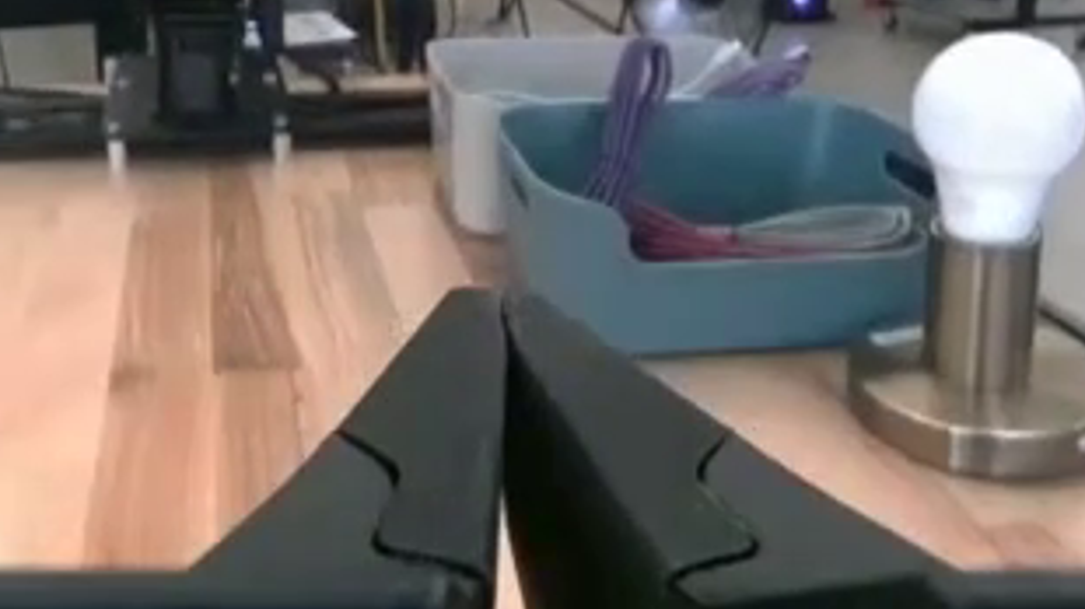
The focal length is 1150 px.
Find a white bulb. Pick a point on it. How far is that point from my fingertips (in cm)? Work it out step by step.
Where the fingertips would meet: pixel (502, 336), depth ≈ 10.9 cm
White bulb: pixel (999, 106), depth ≈ 39.9 cm
Forward = object depth - fingertip depth = 39.9 - 10.9 = 29.0 cm
Right of the fingertips ≈ 20.3 cm
Down from the fingertips ≈ -3.1 cm
Total distance = √(forward² + right² + down²) = √(29.0² + 20.3² + (-3.1)²) = 35.5 cm
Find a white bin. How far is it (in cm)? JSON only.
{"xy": [554, 68], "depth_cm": 72.9}
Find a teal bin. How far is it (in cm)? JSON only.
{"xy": [750, 159], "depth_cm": 60.7}
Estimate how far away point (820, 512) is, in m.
0.065
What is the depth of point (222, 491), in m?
0.405
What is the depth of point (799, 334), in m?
0.497
